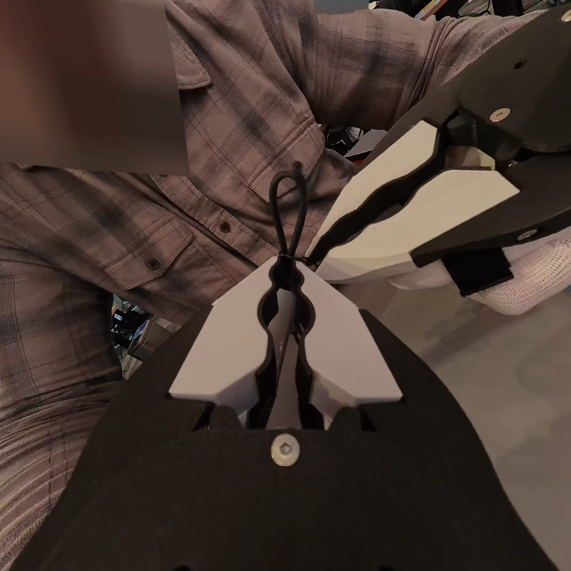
Which one is more distant from the lens: the spot at pixel x=457, y=182 or the spot at pixel x=357, y=58?

the spot at pixel x=357, y=58

What's the depth to the spot at pixel x=298, y=503 (millimetres)?

~43 millimeters

The spot at pixel x=420, y=270 is how far from the spot at pixel x=457, y=182 (millimetres)?

~42 millimeters

